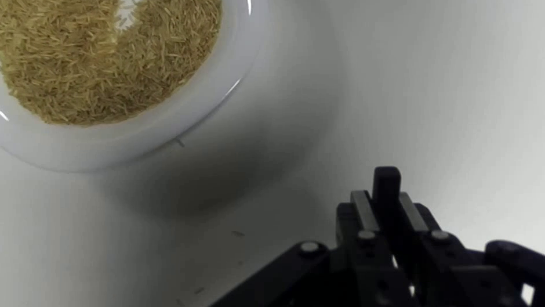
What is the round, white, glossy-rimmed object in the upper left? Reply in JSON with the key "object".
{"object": "plate"}
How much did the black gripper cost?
The photo doesn't show what the gripper cost, so I can't tell.
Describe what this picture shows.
A white dish of tan, rice-like grains sits on a pale surface at the upper left, with a few stray bits nearby and a black gripper reaching in from the lower right.
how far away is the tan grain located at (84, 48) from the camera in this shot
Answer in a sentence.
The camera is 29.3 cm from the tan grain located at (84, 48).
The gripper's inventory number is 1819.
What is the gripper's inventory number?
It is 1819.
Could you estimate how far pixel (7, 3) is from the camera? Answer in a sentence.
It's 29.4 cm away.
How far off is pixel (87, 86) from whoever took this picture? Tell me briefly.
Around 27.7 cm.
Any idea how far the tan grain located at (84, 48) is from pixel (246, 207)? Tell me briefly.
15.8 cm or so.
